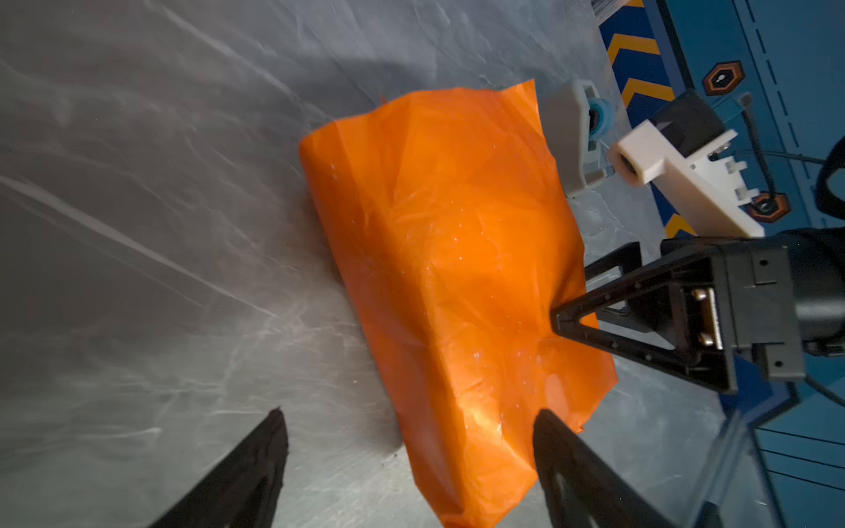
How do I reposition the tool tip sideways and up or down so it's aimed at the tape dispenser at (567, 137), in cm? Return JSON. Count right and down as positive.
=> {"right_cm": 18.2, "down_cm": -5.3}
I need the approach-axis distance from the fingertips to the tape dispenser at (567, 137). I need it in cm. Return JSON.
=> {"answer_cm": 29.8}
